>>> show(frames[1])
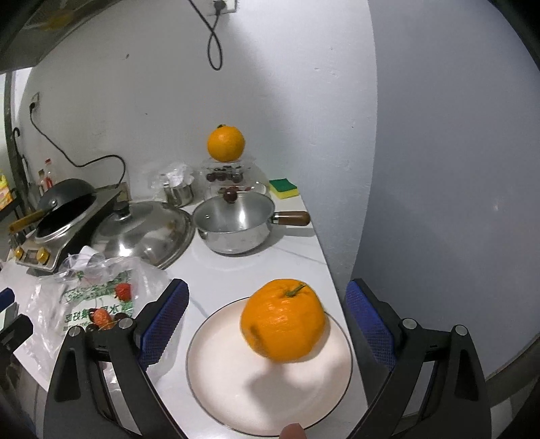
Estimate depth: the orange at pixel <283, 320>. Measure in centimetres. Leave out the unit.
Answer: 17.5
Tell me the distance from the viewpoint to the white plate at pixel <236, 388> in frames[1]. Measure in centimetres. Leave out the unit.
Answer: 17.7
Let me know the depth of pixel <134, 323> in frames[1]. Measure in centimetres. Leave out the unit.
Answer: 6.8
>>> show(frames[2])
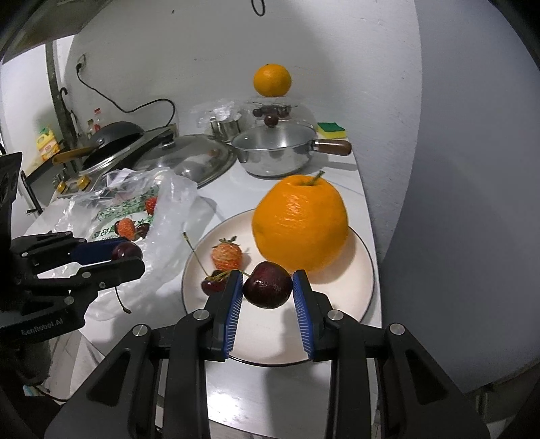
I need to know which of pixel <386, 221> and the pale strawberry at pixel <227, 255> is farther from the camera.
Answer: pixel <386, 221>
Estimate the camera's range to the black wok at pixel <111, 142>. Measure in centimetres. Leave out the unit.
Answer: 52.6
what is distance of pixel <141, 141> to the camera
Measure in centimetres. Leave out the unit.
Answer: 53.0
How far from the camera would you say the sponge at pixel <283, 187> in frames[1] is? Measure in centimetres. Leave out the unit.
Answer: 60.5
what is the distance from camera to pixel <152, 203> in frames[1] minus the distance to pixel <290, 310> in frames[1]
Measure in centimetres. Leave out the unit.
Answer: 29.5
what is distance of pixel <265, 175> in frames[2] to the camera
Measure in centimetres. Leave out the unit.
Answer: 38.1
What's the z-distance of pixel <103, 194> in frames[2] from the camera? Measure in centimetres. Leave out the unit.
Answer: 33.7
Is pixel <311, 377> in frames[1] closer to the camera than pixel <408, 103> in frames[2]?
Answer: Yes.
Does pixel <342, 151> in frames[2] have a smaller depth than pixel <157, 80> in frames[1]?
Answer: Yes.
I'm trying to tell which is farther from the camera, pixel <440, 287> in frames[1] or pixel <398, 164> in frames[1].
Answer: pixel <398, 164> in frames[1]
